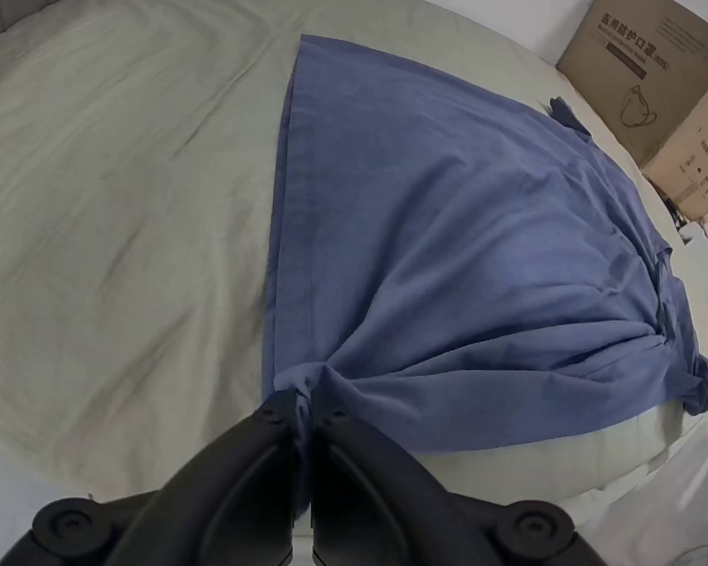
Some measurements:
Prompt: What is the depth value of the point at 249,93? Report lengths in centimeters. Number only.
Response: 24.8

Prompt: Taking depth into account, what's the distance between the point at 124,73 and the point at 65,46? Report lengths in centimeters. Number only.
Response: 15.8

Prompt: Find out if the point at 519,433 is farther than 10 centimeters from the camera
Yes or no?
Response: Yes.

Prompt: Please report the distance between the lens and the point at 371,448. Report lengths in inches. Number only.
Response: 3.0

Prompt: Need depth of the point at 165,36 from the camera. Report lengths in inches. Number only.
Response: 10.6

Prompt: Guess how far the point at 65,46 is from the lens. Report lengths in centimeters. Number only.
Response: 21.9

